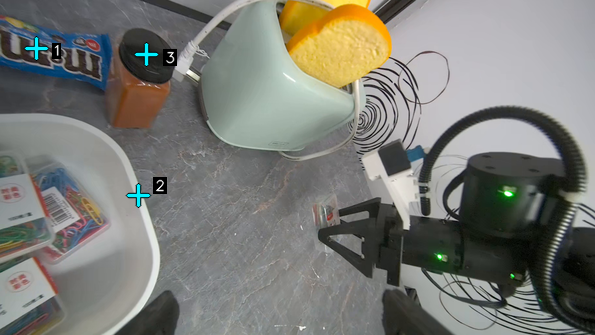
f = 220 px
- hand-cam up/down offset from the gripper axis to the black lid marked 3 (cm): up by 9.0
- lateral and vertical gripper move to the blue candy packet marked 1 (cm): left by 23.0; up by 9.5
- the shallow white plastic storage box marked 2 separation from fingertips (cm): 16.0
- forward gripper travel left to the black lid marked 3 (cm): 15.1
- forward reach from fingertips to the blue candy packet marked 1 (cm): 17.3
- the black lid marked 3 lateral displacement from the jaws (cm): left by 11.5
